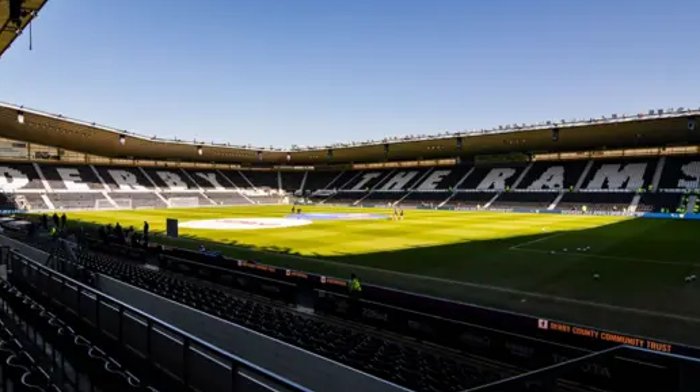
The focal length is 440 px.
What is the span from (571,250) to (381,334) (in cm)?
1522

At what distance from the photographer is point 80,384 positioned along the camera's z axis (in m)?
5.74

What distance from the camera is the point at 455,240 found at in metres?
26.0

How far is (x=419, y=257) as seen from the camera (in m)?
20.6

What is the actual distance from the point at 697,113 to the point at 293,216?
34328mm

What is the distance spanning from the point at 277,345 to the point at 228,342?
110cm

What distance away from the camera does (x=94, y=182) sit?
188 ft

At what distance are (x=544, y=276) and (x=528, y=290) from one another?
8.41ft

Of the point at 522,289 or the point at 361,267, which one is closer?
the point at 522,289

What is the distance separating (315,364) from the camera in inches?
277

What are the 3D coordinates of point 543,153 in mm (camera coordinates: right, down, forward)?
(25650, -5660, 59961)

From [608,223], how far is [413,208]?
931 inches

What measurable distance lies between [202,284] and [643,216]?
136ft

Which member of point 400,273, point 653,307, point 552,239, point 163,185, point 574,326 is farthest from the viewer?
point 163,185

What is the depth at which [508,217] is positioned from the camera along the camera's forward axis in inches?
1640

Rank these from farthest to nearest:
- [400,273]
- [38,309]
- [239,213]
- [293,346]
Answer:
[239,213] > [400,273] > [293,346] > [38,309]

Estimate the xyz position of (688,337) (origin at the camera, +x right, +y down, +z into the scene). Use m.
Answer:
(7.66, 3.19, 10.56)

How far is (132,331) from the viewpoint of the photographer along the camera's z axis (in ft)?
21.9

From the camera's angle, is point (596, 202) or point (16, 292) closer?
point (16, 292)

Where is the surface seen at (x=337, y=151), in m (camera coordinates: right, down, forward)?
(-1.94, -6.53, 63.88)

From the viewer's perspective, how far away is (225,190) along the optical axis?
69.8m

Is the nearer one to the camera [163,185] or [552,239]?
[552,239]

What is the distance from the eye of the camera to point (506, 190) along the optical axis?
5584 cm
